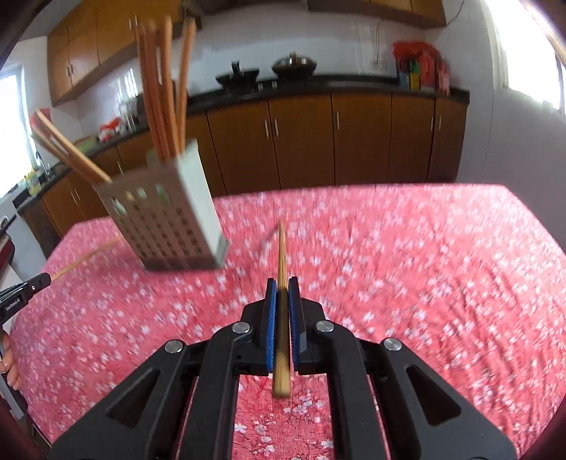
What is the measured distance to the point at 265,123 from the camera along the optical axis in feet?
3.97

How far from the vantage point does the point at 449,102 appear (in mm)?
1053

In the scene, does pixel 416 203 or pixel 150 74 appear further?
pixel 416 203

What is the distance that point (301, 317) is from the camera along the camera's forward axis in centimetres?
7.7

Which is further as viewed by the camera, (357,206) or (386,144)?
(386,144)

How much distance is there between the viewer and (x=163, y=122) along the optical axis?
136 mm

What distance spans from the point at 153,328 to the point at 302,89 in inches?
52.04

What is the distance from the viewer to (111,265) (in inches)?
11.23

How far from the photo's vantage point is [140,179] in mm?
177

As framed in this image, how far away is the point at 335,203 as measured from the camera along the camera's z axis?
0.34m

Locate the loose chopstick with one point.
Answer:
(68,268)

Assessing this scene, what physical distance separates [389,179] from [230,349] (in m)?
1.69

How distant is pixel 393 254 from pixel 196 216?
0.23 m

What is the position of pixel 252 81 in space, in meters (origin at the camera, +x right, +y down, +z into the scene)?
(-0.210, -1.014, 1.234)

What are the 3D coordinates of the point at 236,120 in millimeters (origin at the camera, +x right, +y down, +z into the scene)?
(-283, -666, 1186)

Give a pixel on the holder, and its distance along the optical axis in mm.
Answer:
(170,226), 219 mm

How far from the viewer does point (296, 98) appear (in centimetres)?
112.4

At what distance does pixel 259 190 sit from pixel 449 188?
126.7 centimetres

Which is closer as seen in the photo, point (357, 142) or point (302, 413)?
point (302, 413)
